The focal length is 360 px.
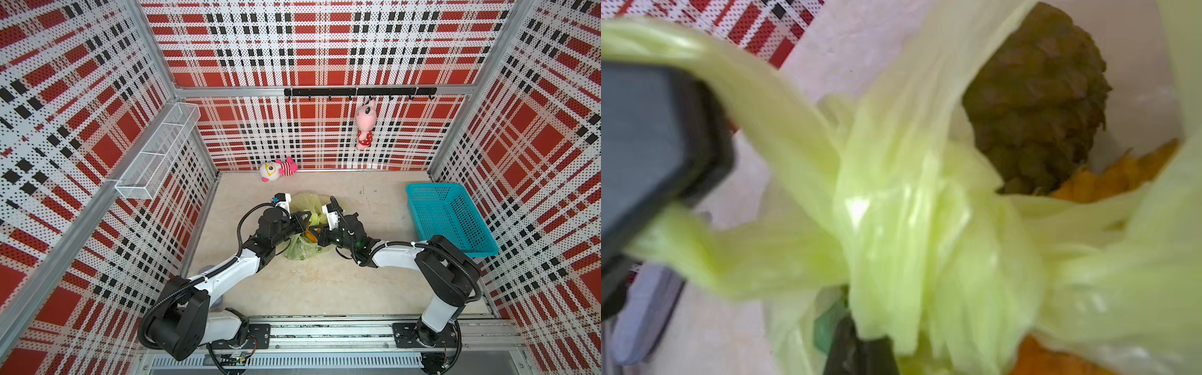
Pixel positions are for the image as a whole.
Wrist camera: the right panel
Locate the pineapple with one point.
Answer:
(1036, 97)

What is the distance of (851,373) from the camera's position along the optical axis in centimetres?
7.7

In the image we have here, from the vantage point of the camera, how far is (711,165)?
0.057 m

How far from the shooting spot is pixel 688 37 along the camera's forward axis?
0.173 ft

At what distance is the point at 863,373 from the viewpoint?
0.077 metres

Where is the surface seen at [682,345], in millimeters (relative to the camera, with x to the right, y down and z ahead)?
(-223, 149, 353)

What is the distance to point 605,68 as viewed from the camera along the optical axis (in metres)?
0.049

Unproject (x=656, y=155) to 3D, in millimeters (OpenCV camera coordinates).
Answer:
(-38, -5, 50)

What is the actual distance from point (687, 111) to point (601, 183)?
17mm

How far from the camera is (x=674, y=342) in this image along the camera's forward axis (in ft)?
1.187

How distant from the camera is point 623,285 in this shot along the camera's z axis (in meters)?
0.082

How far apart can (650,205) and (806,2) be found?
2.108ft

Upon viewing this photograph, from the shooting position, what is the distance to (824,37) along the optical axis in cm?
48.8

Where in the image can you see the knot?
(898,229)
